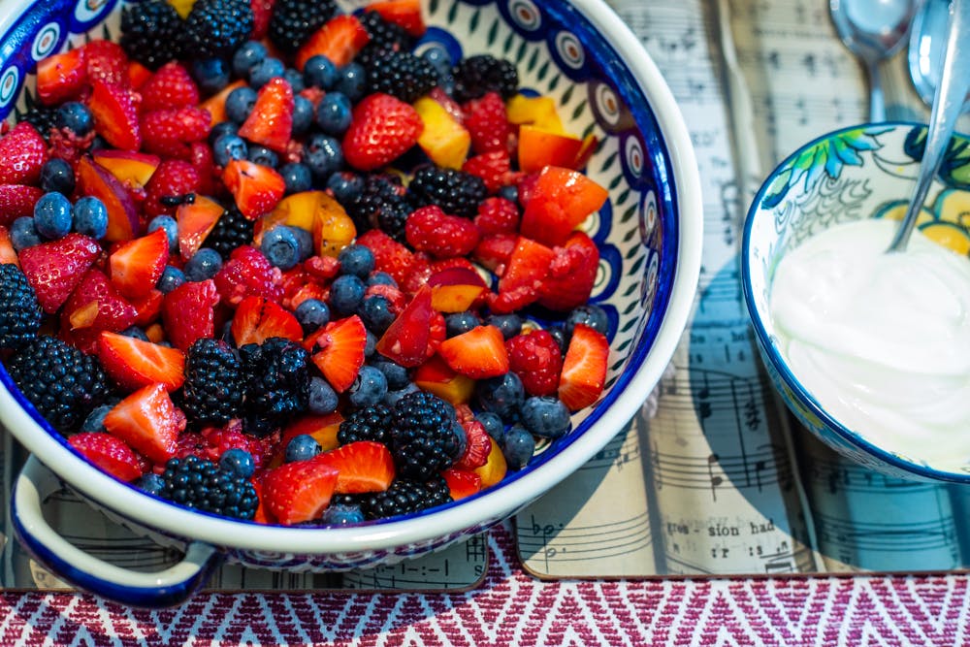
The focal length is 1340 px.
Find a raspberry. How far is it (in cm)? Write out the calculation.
Pixel: (440, 233)
Endpoints: (406, 224), (477, 242)
Apparent span = sqrt((477 - 406)^2 + (242 - 224)^2) = 73 px
True span: about 2.3 cm
Depth = focal length * true span / apparent span = 1340 * 2.3 / 73 = 42.2 cm
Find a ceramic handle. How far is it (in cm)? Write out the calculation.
Pixel: (94, 566)
Endpoints: (11, 508), (189, 596)
Apparent span = sqrt((189 - 11)^2 + (596 - 508)^2) = 199 px
True span: about 5.1 cm
Depth = focal length * true span / apparent span = 1340 * 5.1 / 199 = 34.3 cm
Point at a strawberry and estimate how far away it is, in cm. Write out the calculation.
Pixel: (140, 362)
Endpoints: (98, 349), (184, 375)
Apparent span = sqrt((184 - 98)^2 + (375 - 349)^2) = 90 px
True span: about 2.6 cm
Depth = focal length * true span / apparent span = 1340 * 2.6 / 90 = 38.7 cm
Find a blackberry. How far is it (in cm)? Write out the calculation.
Pixel: (58, 380)
Endpoints: (19, 349), (93, 407)
Apparent span = sqrt((93 - 19)^2 + (407 - 349)^2) = 94 px
True span: about 2.6 cm
Depth = focal length * true span / apparent span = 1340 * 2.6 / 94 = 37.1 cm
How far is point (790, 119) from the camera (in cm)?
51.0
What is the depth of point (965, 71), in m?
0.440
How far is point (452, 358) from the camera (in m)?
0.401
